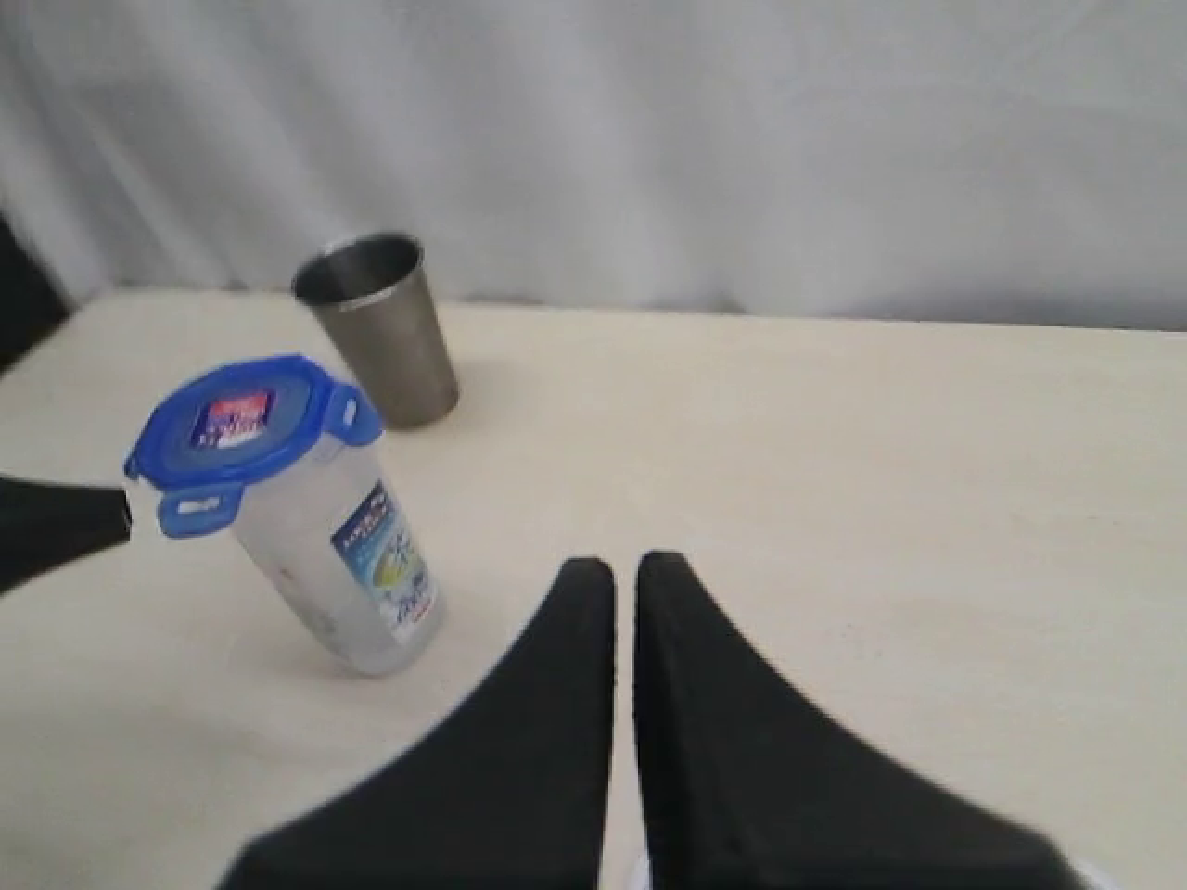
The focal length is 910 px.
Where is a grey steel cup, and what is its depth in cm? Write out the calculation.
Pixel: (397, 343)
Endpoints: (349, 241), (399, 427)
Apparent span = √((399 - 349)² + (427 - 241)²) = 193 px
Real span ≈ 13.6 cm
Depth = focal length · real span / apparent span = 910 · 13.6 / 193 = 64.1 cm
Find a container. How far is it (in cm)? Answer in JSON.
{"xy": [256, 449], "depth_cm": 38.5}
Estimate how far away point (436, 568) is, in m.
0.55
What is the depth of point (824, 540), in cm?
50.8
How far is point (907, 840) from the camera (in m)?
0.06
